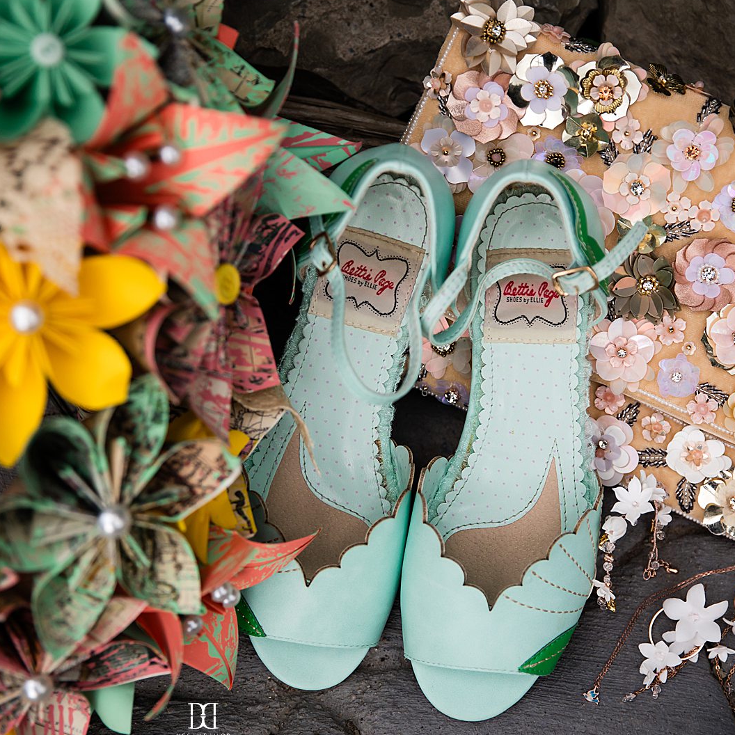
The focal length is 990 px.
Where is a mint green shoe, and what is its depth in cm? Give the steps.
Position in the image: (510, 449)
Edge pixels: (475, 720), (549, 168)
Apparent size = sqrt((549 - 475)**2 + (720 - 168)**2) = 557 px
True size ~ 27.7 cm
Distance from the camera = focal length * true size / apparent size = 990 * 27.7 / 557 = 49.2 cm
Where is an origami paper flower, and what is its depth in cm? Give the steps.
Position in the image: (105, 515)
Edge pixels: (33, 613), (166, 399)
Apparent size = sqrt((166 - 33)**2 + (613 - 399)**2) = 252 px
True size ~ 8.2 cm
Distance from the camera = focal length * true size / apparent size = 990 * 8.2 / 252 = 32.2 cm
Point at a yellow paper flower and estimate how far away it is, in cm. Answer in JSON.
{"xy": [24, 334], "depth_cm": 29.0}
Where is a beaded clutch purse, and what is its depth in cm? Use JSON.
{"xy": [719, 273], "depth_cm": 48.2}
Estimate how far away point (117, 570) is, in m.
0.321
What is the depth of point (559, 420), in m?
0.499
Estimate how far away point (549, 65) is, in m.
0.481
